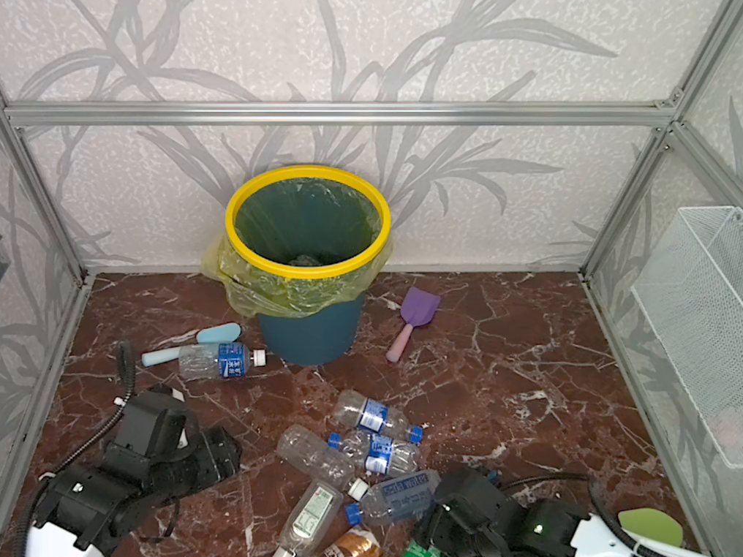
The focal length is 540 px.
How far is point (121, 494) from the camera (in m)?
0.505
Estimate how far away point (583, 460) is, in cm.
95.1
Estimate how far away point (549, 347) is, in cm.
110.7
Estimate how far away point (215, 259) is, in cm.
91.4
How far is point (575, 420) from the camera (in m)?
1.002
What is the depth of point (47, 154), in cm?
104.8
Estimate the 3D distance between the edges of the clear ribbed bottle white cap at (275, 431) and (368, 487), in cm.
17.9
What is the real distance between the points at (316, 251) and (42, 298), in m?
0.592
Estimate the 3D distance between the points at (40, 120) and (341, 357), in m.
0.710
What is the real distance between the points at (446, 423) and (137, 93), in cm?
81.8
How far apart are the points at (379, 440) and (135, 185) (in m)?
0.705
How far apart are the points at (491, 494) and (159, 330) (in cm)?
75.4
